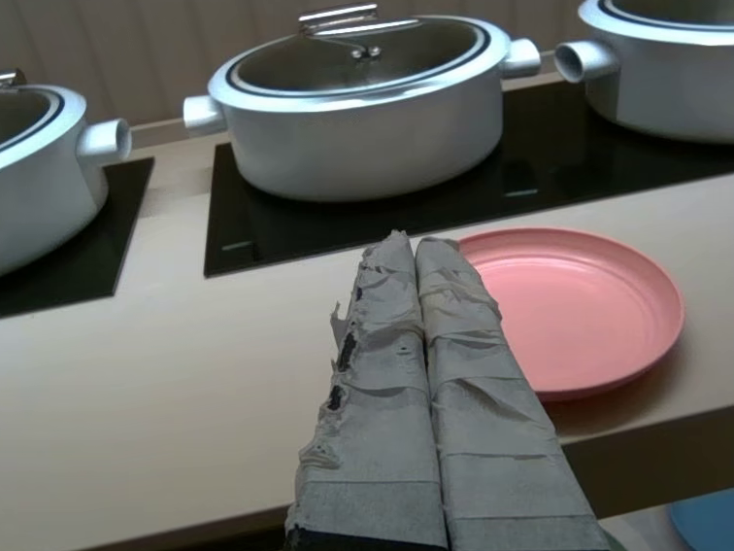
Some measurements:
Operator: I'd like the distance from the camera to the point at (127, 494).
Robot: ~37.2 centimetres
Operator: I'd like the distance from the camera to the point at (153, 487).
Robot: ~37.3 centimetres
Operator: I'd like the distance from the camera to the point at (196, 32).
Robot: ~85.3 centimetres
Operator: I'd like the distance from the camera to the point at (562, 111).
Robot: ~79.9 centimetres
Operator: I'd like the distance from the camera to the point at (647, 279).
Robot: ~45.8 centimetres
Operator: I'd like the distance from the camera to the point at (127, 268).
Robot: ~59.8 centimetres
